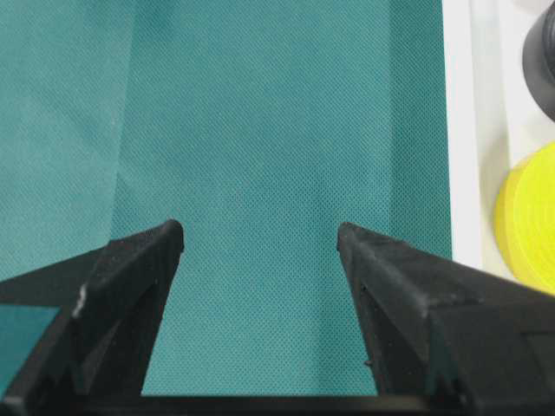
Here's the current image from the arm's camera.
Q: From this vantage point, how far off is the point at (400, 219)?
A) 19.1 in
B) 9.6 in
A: B)
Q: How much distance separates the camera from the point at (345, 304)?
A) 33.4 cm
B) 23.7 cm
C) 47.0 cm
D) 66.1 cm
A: B)
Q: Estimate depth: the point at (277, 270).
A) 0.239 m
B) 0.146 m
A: A)
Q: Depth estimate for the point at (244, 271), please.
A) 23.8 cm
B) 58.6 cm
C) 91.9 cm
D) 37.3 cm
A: A)
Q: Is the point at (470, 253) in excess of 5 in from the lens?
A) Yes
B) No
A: A)
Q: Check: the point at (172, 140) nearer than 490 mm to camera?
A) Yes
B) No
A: A)
